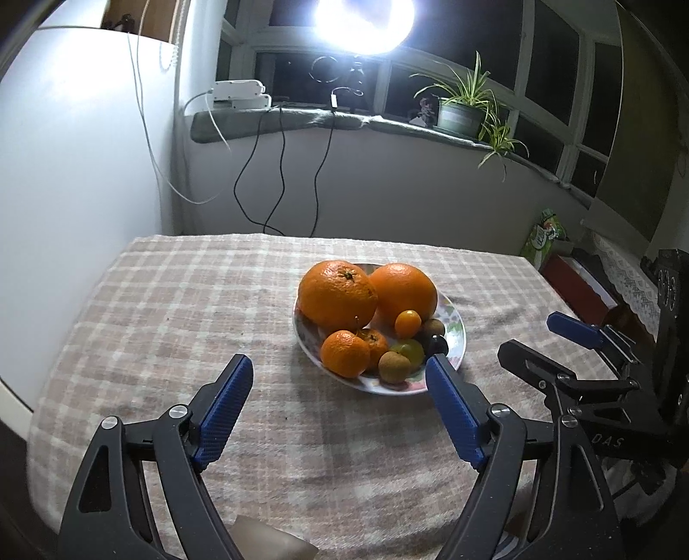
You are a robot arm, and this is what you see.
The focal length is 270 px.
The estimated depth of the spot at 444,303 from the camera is 28.8cm.
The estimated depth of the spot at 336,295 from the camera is 21.6cm.
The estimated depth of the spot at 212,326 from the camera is 25.6cm.
